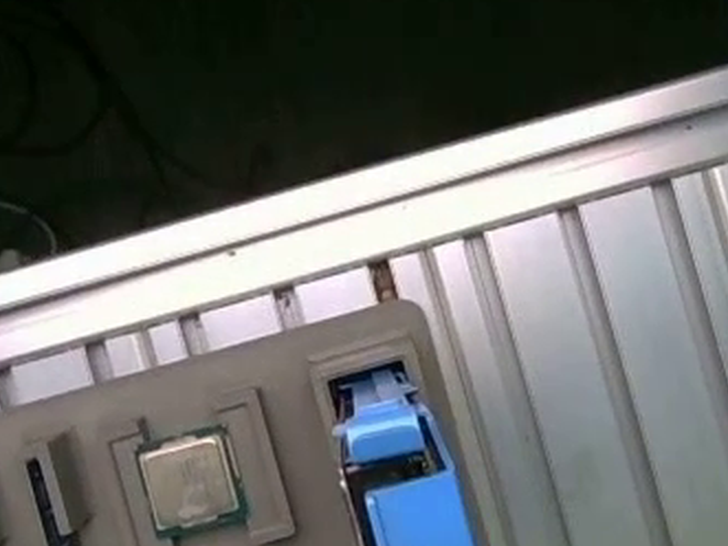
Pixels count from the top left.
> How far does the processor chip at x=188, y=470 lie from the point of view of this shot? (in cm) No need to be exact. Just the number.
33
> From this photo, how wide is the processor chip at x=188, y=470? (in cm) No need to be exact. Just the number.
3
